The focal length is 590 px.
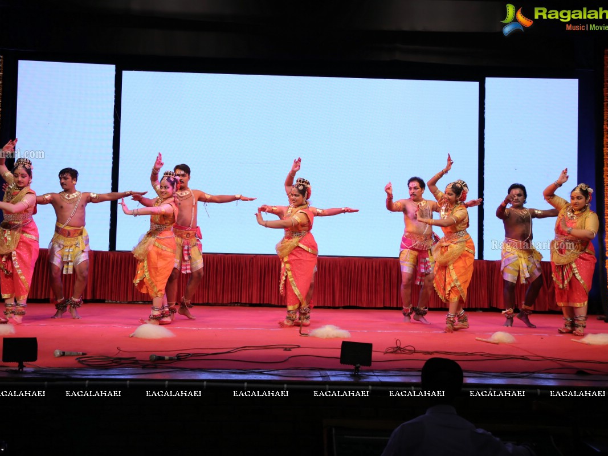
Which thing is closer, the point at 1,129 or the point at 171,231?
the point at 171,231

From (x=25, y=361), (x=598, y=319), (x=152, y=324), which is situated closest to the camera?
(x=25, y=361)

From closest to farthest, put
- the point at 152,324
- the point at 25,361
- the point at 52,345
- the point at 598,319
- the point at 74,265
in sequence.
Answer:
the point at 25,361 → the point at 52,345 → the point at 152,324 → the point at 74,265 → the point at 598,319

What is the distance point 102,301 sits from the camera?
7997mm

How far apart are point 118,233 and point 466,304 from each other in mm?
4838

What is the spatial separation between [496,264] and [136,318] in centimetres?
472

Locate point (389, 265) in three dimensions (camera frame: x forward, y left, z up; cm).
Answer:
(805, -116, -51)

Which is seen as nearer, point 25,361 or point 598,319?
point 25,361

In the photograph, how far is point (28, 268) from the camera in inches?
226

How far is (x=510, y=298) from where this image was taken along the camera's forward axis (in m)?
6.57

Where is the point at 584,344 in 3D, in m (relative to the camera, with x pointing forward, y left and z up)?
(5.33, -2.51, -1.04)

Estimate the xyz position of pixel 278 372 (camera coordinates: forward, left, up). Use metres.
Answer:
(3.59, 0.16, -0.87)

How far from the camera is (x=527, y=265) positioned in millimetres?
6572

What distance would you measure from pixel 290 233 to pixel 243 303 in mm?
2238

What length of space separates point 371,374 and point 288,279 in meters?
2.59

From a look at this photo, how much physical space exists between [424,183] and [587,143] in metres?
2.77

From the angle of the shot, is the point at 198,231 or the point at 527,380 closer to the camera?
the point at 527,380

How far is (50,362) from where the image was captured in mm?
3858

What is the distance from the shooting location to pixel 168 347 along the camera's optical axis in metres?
4.60

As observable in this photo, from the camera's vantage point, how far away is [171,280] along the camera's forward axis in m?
6.37

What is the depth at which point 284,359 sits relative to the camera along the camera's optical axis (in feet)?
13.6

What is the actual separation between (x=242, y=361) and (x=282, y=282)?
7.07 feet

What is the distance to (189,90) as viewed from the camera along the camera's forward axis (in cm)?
801
